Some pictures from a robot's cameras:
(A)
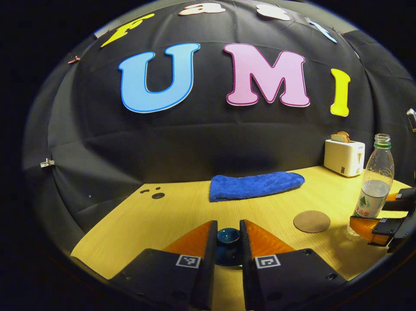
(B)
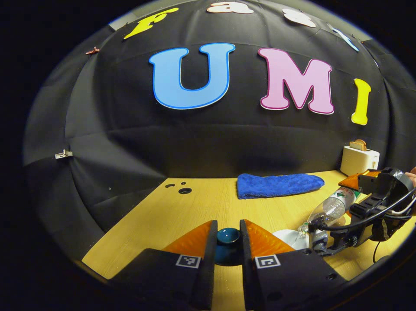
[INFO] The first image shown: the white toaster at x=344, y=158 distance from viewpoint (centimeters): 38.3
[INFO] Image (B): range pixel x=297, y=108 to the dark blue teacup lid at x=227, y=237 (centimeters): 55.6
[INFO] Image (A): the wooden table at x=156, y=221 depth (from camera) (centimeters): 33.8
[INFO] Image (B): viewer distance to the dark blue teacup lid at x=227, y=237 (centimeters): 10.9
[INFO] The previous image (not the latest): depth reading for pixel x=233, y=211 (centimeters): 36.1
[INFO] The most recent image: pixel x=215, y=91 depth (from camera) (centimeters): 45.1
